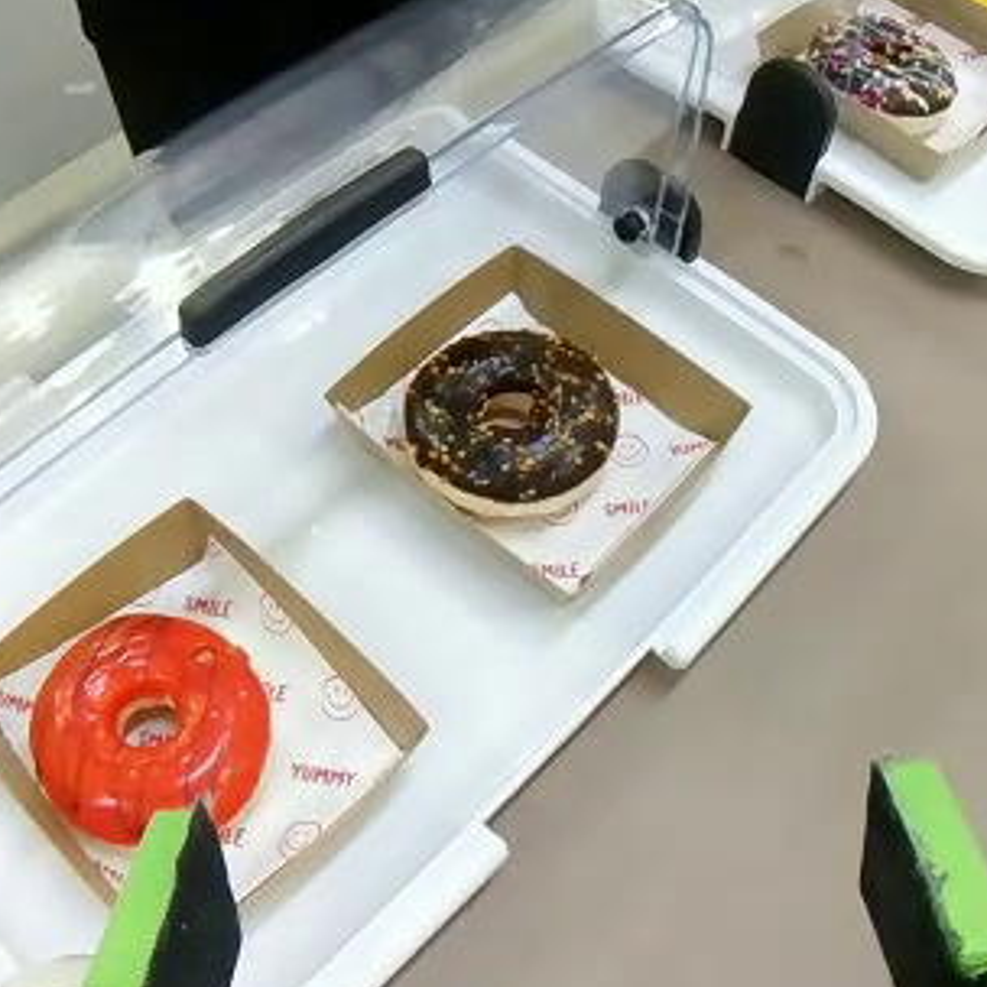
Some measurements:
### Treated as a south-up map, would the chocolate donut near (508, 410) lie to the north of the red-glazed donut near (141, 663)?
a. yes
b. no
b

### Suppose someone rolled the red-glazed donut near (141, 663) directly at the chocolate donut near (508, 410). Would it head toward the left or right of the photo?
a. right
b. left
a

